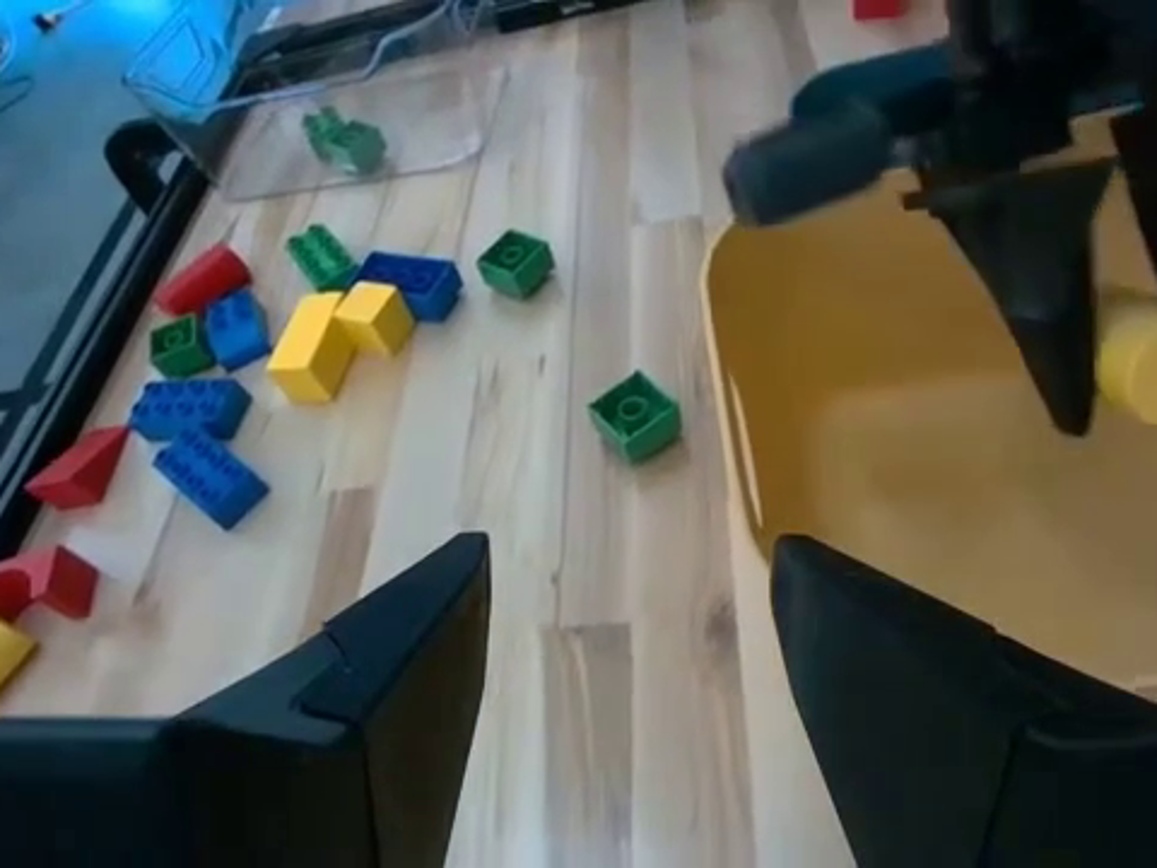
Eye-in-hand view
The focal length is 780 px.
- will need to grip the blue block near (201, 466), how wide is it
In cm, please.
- About 3.2 centimetres.
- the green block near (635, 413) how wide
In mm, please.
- Around 37 millimetres across.
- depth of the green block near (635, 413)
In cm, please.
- The green block near (635, 413) sits about 37.4 centimetres away.
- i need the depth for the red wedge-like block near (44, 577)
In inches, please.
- Depth: 15.2 inches.
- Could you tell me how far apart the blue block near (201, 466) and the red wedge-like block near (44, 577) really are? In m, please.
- Around 0.090 metres.
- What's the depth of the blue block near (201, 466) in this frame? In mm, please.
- I'd say 418 millimetres.
